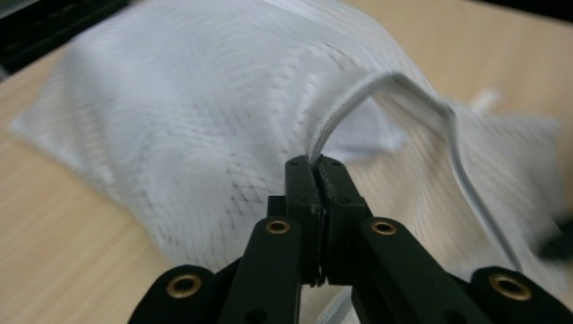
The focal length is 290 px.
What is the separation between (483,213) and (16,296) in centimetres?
30.5

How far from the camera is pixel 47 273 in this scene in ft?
0.62

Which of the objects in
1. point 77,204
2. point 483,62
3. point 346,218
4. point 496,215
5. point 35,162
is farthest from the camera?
point 483,62

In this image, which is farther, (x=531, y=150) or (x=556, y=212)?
(x=531, y=150)

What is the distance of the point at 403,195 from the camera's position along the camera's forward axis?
205 mm

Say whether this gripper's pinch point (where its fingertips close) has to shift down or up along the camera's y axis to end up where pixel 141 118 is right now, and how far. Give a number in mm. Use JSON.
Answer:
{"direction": "up", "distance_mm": 40}

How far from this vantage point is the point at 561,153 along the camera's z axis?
0.22 m

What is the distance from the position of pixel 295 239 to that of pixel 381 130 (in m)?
0.17

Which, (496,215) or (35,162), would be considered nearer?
(496,215)

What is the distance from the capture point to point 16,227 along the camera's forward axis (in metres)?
0.21

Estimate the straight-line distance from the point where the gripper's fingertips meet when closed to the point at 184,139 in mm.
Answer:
123

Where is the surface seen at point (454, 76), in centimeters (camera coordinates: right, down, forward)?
(15.6, -8.0, 27.0)

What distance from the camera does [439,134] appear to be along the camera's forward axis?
223 mm

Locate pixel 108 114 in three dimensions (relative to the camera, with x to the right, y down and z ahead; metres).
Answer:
(-0.137, -0.037, 0.224)

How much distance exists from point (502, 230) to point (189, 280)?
204 millimetres

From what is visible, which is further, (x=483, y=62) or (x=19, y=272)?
(x=483, y=62)

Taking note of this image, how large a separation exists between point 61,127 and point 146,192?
119 mm

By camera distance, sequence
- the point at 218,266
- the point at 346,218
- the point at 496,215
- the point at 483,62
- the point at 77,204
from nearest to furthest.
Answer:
the point at 346,218 < the point at 218,266 < the point at 496,215 < the point at 77,204 < the point at 483,62

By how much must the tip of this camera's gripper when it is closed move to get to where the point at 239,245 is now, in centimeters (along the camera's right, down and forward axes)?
(-3.7, 4.0, 5.6)

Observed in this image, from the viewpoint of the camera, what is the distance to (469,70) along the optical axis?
273 mm

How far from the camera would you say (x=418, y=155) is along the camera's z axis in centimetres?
21.7

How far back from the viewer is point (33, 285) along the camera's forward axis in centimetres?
18.7

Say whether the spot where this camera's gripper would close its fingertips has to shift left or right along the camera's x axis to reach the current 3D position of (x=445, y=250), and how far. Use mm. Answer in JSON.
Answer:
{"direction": "right", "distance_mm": 91}

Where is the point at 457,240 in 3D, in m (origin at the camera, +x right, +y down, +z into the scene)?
(0.110, 0.051, 0.188)

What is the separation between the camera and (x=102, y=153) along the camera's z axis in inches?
8.65

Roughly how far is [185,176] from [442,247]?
0.564 feet

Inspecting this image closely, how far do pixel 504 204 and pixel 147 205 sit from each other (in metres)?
0.24
